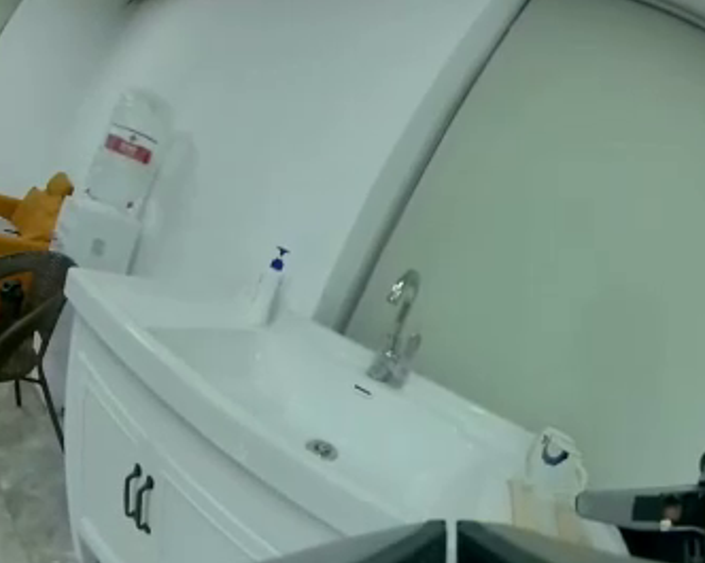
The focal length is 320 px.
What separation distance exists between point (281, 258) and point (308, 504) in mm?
667

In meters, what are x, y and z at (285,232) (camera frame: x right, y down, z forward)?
(-0.199, -0.146, 1.012)

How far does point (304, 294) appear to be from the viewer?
36.68 inches

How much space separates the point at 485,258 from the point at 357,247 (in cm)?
36.7

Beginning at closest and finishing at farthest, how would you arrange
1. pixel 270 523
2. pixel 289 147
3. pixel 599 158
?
pixel 270 523
pixel 599 158
pixel 289 147

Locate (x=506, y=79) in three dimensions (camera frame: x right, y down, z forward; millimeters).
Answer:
(471, -731, 988)

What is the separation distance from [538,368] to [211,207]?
4.014ft

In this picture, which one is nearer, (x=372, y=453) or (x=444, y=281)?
(x=372, y=453)

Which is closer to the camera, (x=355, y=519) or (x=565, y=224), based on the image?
(x=355, y=519)

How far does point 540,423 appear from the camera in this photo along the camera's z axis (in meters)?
0.699

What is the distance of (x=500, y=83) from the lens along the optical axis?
994 mm

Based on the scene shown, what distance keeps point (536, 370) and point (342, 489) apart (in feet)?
2.273

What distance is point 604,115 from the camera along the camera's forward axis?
2.670 ft

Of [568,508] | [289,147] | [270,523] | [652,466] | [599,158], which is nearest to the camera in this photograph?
[270,523]

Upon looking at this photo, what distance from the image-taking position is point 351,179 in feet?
3.092

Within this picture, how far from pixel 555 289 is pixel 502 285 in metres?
0.152

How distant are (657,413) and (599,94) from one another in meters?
1.051

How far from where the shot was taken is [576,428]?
2.132 ft

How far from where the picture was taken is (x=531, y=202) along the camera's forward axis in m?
0.854

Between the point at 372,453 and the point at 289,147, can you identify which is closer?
the point at 372,453

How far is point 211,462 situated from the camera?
36.8cm

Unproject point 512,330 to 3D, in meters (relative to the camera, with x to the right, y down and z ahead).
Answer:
(0.434, 0.122, 0.795)

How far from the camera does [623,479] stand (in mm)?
547
